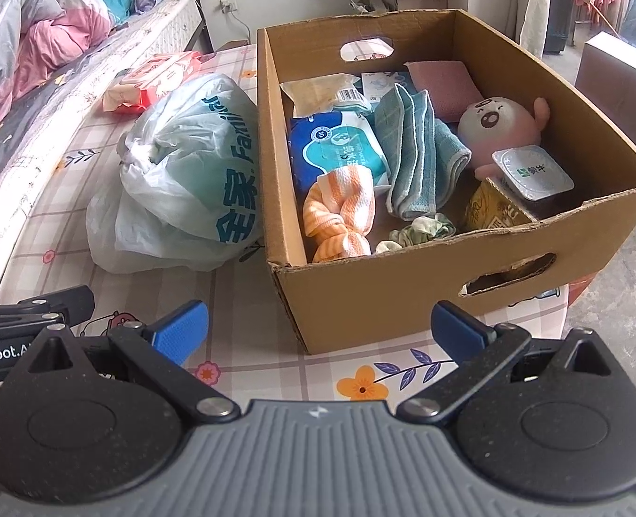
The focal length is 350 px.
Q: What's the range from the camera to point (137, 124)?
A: Looks like 29.8cm.
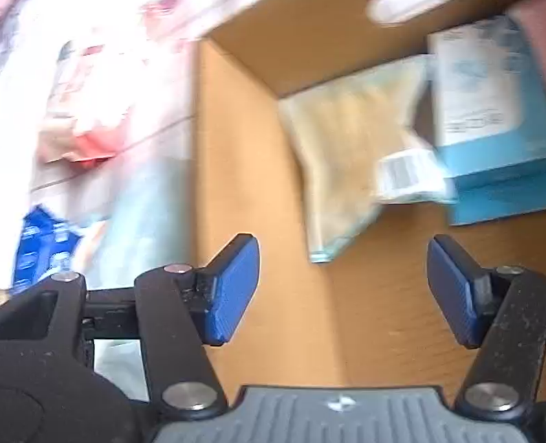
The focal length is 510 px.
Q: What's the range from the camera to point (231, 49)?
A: Looks like 32.1cm.
